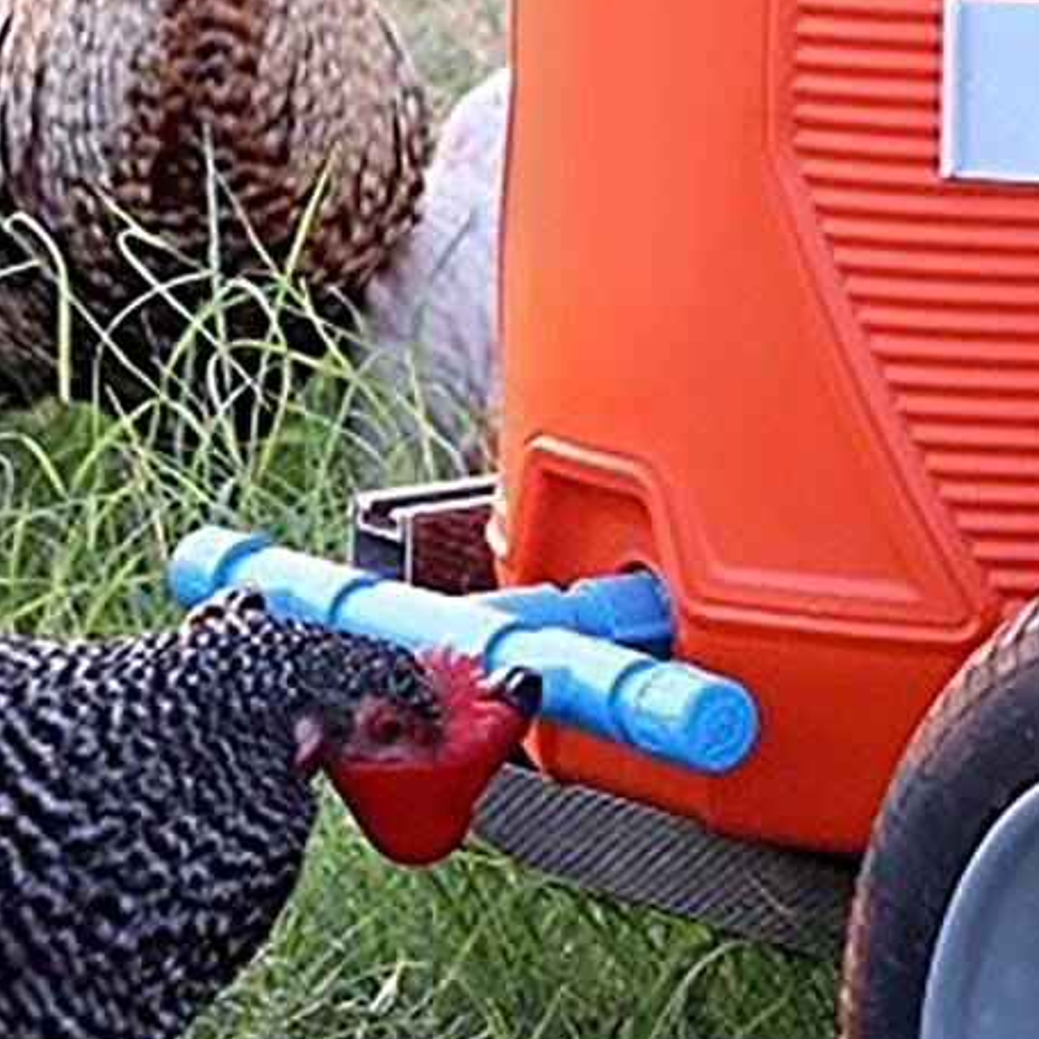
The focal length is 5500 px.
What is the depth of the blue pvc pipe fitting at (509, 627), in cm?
317.4
